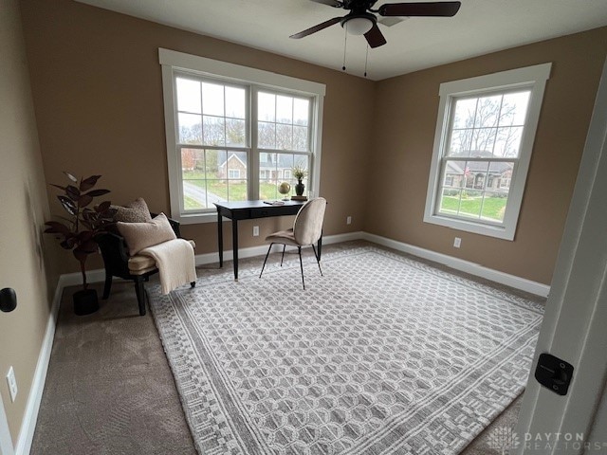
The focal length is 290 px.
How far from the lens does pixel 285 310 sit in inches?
99.9

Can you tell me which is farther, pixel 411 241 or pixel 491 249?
pixel 411 241

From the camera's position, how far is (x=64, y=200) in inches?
85.2

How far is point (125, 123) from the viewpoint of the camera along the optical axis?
285cm

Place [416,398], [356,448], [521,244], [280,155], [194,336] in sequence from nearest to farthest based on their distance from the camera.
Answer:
1. [356,448]
2. [416,398]
3. [194,336]
4. [521,244]
5. [280,155]

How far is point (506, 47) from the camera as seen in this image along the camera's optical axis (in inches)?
121

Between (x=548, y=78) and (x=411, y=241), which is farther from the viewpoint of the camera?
(x=411, y=241)

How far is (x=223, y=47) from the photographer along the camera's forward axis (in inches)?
126

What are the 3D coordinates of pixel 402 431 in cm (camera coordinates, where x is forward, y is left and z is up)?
(143, -49, -101)

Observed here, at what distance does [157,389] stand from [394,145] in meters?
4.13

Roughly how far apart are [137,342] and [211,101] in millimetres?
2613

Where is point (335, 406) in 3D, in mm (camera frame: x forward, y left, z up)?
(1563, -172, -966)

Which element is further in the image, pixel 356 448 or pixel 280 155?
pixel 280 155

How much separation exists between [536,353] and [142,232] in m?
2.60

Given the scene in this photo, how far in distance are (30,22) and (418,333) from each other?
13.1 feet

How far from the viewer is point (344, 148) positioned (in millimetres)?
4461

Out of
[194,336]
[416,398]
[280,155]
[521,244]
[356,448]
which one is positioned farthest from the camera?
[280,155]

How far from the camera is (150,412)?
149cm

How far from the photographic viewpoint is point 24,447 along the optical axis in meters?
1.22

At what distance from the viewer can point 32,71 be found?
2.40 meters

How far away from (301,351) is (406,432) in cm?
80

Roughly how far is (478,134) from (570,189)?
1139 millimetres

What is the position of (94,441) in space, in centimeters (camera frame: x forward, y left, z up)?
(133, 96, -98)
